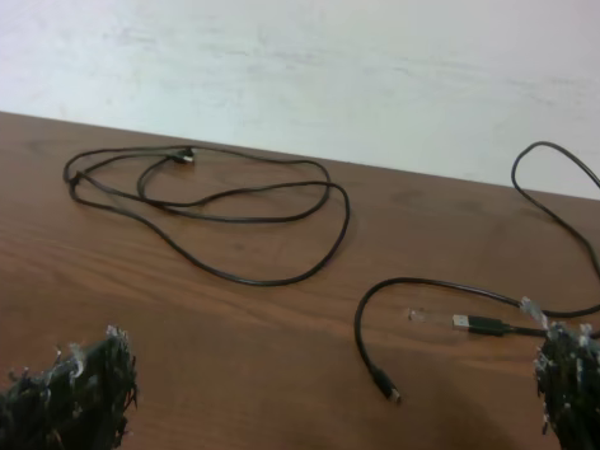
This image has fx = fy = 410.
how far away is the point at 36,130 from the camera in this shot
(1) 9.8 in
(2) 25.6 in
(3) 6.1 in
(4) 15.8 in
2
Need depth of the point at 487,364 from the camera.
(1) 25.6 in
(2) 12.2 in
2
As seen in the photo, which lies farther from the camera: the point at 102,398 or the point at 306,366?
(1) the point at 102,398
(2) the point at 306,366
2
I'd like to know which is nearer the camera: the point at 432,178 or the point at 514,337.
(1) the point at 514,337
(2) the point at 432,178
1
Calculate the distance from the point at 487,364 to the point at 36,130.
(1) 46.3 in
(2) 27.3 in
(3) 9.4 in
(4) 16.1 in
2
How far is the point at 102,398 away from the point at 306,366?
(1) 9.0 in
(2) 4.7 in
1
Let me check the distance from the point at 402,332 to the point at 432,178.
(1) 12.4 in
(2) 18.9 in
1
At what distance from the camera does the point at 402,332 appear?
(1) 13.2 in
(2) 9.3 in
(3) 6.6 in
1
